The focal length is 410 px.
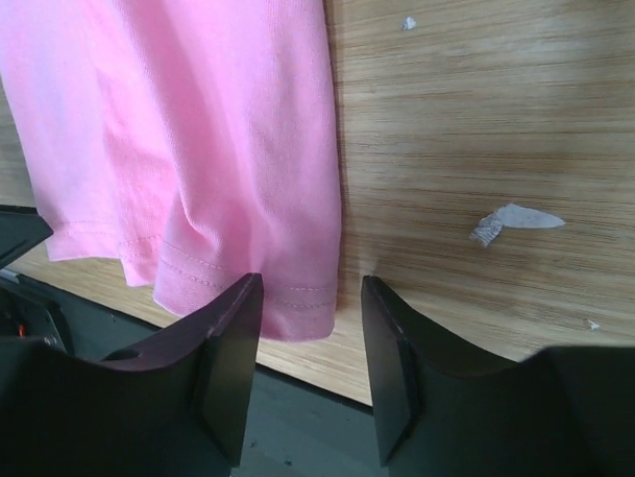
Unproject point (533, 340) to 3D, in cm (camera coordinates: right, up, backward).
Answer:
(6.7, -3.2, -12.5)

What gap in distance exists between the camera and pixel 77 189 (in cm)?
22.3

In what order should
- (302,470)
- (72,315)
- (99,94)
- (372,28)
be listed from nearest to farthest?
(372,28) → (99,94) → (302,470) → (72,315)

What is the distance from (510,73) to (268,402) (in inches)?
7.47

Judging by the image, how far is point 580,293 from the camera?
112 mm

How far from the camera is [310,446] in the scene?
213 millimetres

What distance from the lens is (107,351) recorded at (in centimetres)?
32.0

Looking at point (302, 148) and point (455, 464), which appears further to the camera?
point (302, 148)

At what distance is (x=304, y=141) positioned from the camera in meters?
0.133

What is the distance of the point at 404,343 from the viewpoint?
0.086 m

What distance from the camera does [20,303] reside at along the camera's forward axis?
0.370 metres

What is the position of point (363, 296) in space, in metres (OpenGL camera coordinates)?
(0.017, -0.021, -0.150)

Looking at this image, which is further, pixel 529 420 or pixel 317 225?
pixel 317 225

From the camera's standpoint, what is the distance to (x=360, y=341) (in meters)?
0.166

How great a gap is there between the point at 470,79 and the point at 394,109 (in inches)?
0.89

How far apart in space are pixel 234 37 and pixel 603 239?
0.400ft

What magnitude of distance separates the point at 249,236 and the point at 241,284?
1.06 inches

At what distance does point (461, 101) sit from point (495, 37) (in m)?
0.017

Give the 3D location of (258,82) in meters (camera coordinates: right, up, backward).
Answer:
(-0.019, 0.050, -0.130)

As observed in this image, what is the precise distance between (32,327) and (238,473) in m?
0.246

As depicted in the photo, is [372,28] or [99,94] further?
[99,94]

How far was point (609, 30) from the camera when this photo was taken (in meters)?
0.088

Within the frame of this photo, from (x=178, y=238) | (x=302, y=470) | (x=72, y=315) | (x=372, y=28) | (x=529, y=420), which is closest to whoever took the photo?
(x=529, y=420)
